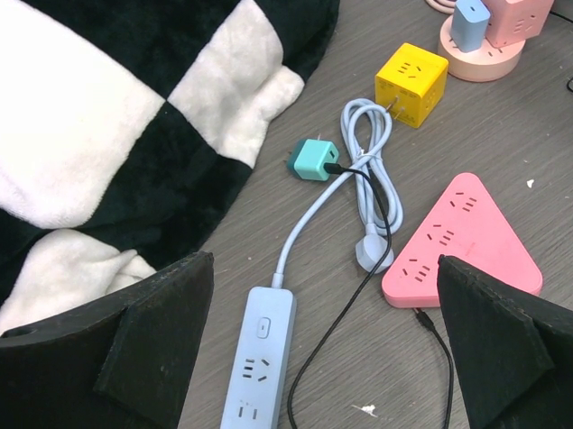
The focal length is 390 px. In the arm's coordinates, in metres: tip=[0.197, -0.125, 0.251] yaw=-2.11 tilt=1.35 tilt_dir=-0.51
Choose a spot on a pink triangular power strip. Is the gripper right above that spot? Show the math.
Pink triangular power strip: pixel (465, 231)
Spot straight below the gripper: (362, 351)
Gap right in the picture ≈ 0.101 m
Gap up in the picture ≈ 0.098 m
Picture right, in the arm's axes = (cos(yaw), sin(yaw)) = (cos(-2.11), sin(-2.11)) = (-0.513, -0.858)
Picture up, in the arm's axes = (-sin(yaw), cos(yaw)) = (0.858, -0.513)
Move = gap right × picture right + gap up × picture up = 0.101 × (-0.513, -0.858) + 0.098 × (0.858, -0.513) = (0.032, -0.137) m
Target = tip + move = (0.197, -0.125) + (0.032, -0.137) = (0.229, -0.262) m
Distance to move = √(0.032² + (-0.137)²) = 0.141 m
Lined up (within 0.02 m)? 0.141 ≥ 0.02, so no
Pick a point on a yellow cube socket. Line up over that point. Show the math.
Yellow cube socket: pixel (411, 77)
Spot straight below the gripper: (362, 351)
Gap right in the picture ≈ 0.068 m
Gap up in the picture ≈ 0.268 m
Picture right, in the arm's axes = (cos(yaw), sin(yaw)) = (cos(-2.11), sin(-2.11)) = (-0.513, -0.858)
Picture up, in the arm's axes = (-sin(yaw), cos(yaw)) = (0.858, -0.513)
Move = gap right × picture right + gap up × picture up = 0.068 × (-0.513, -0.858) + 0.268 × (0.858, -0.513) = (0.195, -0.196) m
Target = tip + move = (0.197, -0.125) + (0.195, -0.196) = (0.392, -0.321) m
Distance to move = √(0.195² + (-0.196)²) = 0.276 m
Lined up already (within 0.02 m)? 0.276 ≥ 0.02, so no
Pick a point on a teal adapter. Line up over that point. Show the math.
Teal adapter: pixel (316, 151)
Spot straight below the gripper: (362, 351)
Gap right in the picture ≈ -0.039 m
Gap up in the picture ≈ 0.201 m
Picture right, in the arm's axes = (cos(yaw), sin(yaw)) = (cos(-2.11), sin(-2.11)) = (-0.513, -0.858)
Picture up, in the arm's axes = (-sin(yaw), cos(yaw)) = (0.858, -0.513)
Move = gap right × picture right + gap up × picture up = -0.039 × (-0.513, -0.858) + 0.201 × (0.858, -0.513) = (0.192, -0.070) m
Target = tip + move = (0.197, -0.125) + (0.192, -0.070) = (0.389, -0.195) m
Distance to move = √(0.192² + (-0.070)²) = 0.204 m
Lined up already (within 0.02 m)? 0.204 ≥ 0.02, so no
